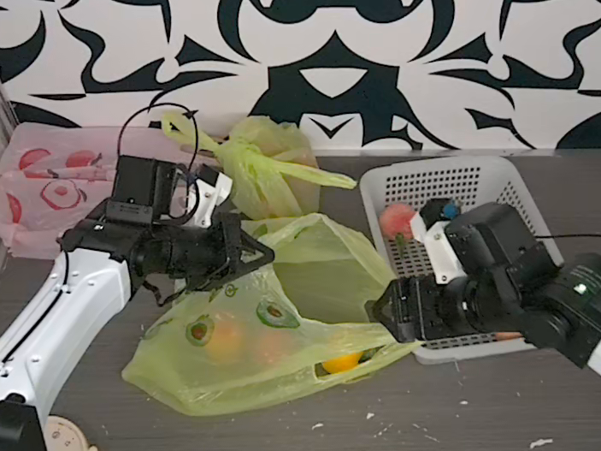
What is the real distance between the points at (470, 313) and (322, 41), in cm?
62.1
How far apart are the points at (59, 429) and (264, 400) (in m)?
0.28
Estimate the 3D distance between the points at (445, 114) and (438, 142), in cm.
6.7
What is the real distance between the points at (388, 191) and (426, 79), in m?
0.23
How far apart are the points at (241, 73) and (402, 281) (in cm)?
60.3
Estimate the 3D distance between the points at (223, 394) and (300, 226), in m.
0.24
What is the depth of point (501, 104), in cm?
119.7
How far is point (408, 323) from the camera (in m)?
0.68
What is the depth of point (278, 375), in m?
0.82
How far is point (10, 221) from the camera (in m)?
1.07
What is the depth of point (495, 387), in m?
0.94
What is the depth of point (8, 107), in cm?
117.8
